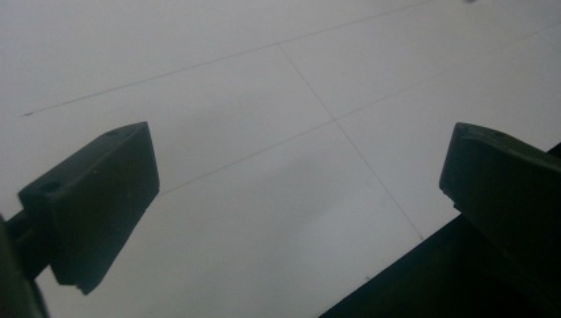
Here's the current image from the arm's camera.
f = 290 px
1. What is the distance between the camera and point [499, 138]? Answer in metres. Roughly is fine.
0.07 m
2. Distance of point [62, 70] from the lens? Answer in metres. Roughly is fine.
0.21 m
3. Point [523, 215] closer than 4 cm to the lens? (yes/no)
no
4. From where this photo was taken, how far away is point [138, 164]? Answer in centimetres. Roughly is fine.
8 cm
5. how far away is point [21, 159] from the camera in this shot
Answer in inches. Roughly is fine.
7 in
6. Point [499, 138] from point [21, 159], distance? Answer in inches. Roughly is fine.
9 in
